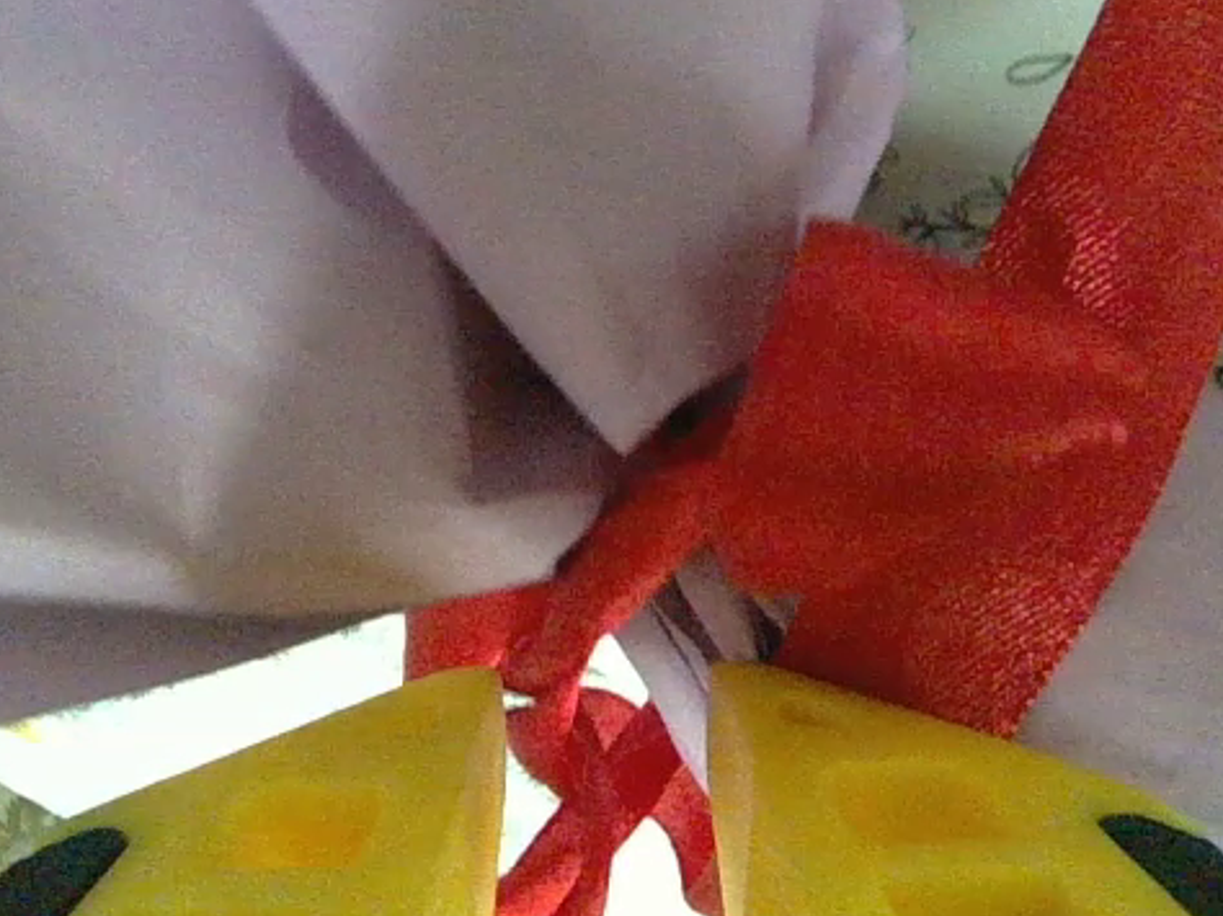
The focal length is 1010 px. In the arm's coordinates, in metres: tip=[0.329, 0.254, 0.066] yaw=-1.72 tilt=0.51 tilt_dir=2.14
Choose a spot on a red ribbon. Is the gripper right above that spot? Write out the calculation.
Red ribbon: at (940, 465)
Where the gripper would land: (645, 623)
Offset right in the picture ≈ 0.021 m
Offset up in the picture ≈ 0.033 m
Picture right, in the arm's axes = (cos(yaw), sin(yaw)) = (cos(-1.72), sin(-1.72)) = (-0.149, -0.989)
Picture up, in the arm's axes = (-sin(yaw), cos(yaw)) = (0.989, -0.149)
Move = offset right · picture right + offset up · picture up = 0.021 · (-0.149, -0.989) + 0.033 · (0.989, -0.149) = (0.030, -0.026) m
Target = tip + move = (0.329, 0.254) + (0.030, -0.026) = (0.359, 0.228) m
Length of the move = √(0.030² + (-0.026)²) = 0.040 m
Lined up (within 0.02 m)? 0.040 ≥ 0.02, so no
